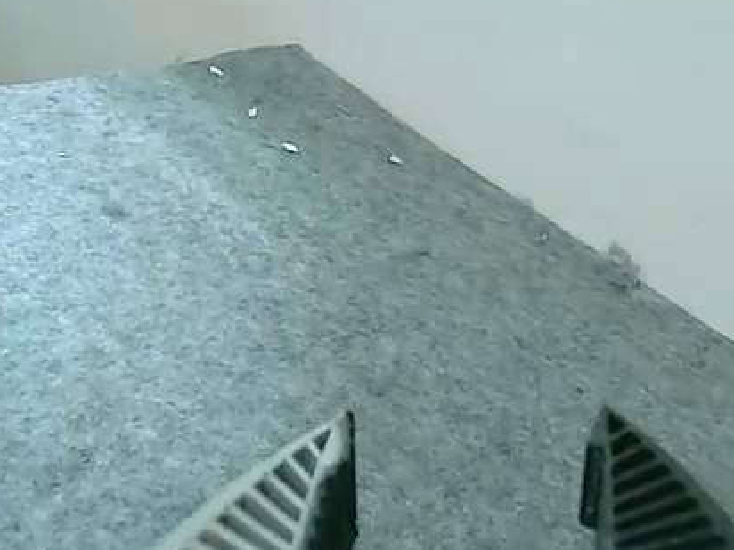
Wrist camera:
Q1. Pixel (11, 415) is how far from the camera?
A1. Somewhere near 31.0 centimeters.

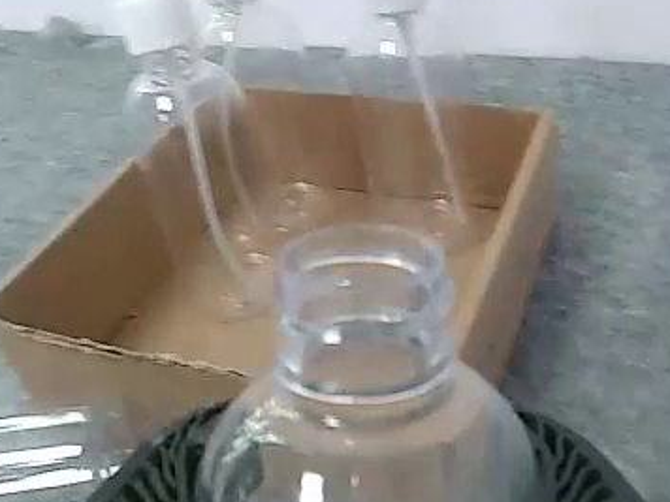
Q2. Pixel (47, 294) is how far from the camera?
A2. Somewhere near 33.0 centimeters.

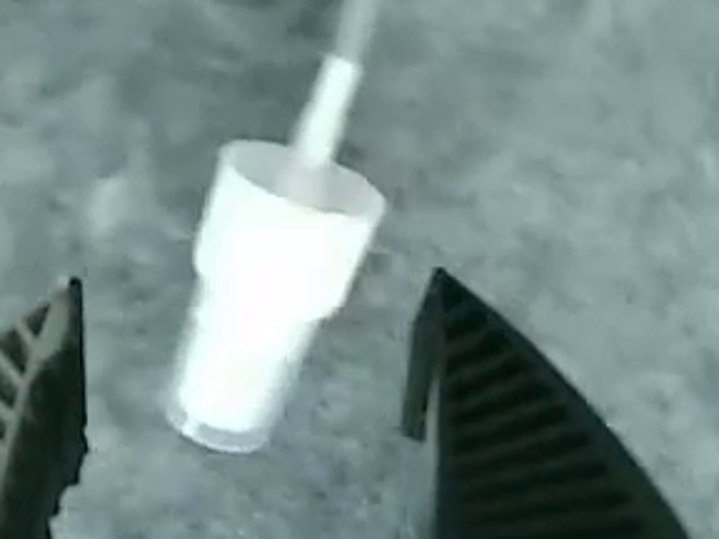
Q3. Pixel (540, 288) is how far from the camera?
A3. Somewhere near 16.7 centimeters.

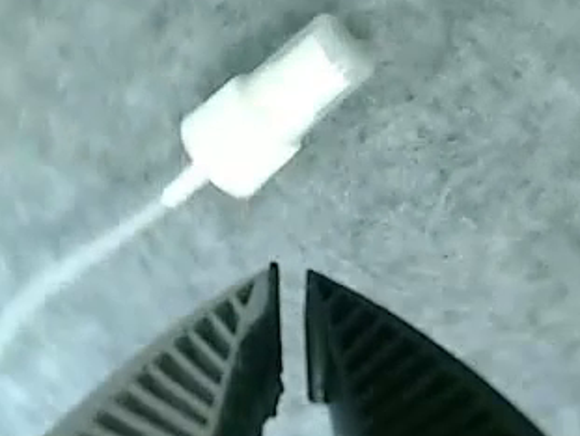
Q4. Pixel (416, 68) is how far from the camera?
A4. Somewhere near 19.9 centimeters.

